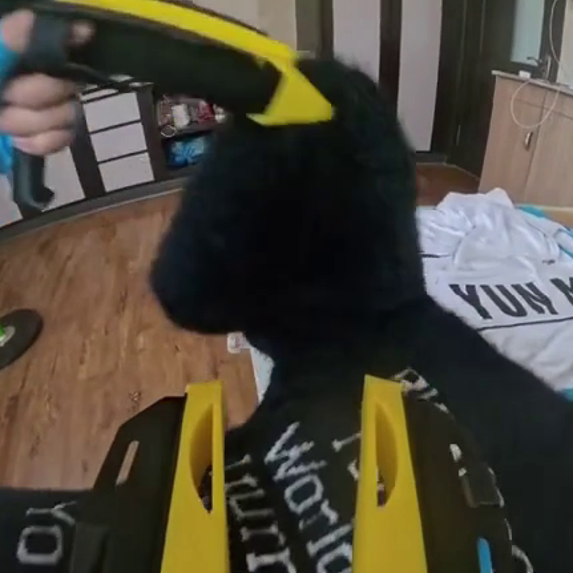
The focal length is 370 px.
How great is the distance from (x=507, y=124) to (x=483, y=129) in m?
0.952

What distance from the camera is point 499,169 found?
7.691ft

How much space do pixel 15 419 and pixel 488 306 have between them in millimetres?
1693

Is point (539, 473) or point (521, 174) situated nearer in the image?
point (539, 473)

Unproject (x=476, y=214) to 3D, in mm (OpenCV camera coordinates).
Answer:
(479, -204, 891)

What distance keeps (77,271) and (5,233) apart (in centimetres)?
155.4

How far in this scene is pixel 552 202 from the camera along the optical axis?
191.9cm

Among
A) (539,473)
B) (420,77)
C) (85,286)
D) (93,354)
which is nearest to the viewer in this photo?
(539,473)

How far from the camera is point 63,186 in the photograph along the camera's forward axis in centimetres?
291.6

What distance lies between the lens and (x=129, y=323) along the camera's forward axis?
5.606 ft

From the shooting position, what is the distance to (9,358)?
153.1 centimetres

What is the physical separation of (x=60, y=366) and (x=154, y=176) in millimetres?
2085

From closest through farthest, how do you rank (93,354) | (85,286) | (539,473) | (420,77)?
1. (539,473)
2. (93,354)
3. (85,286)
4. (420,77)

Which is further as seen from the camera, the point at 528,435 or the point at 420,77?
the point at 420,77

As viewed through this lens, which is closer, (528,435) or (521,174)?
(528,435)

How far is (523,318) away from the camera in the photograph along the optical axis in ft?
1.875

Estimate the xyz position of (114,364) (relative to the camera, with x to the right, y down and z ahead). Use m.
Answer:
(-0.743, 0.307, 1.478)

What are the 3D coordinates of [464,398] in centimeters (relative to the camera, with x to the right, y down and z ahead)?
(20.0, 11.5, 37.1)

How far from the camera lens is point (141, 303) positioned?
1846 millimetres

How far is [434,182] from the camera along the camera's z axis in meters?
3.117

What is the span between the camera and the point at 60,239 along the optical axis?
273.5 cm

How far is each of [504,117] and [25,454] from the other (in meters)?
3.158

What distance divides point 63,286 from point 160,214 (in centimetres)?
99.6
